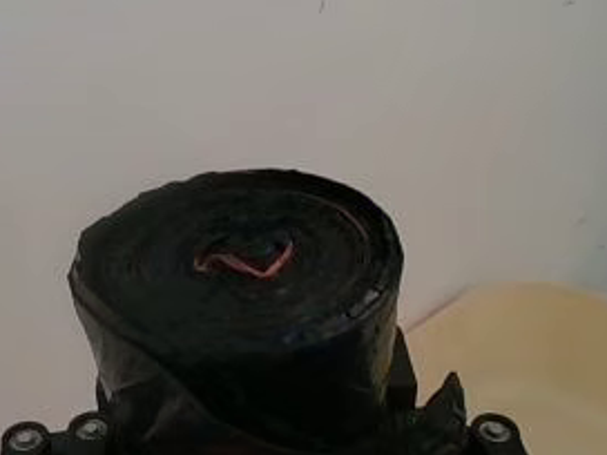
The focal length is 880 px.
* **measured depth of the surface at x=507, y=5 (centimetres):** 48
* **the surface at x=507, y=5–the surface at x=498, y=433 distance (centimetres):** 38
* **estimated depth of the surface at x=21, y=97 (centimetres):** 28
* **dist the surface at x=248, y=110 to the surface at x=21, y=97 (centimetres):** 11
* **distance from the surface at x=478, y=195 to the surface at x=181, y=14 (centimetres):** 25
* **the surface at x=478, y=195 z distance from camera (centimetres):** 52
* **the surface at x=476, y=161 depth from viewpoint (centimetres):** 51
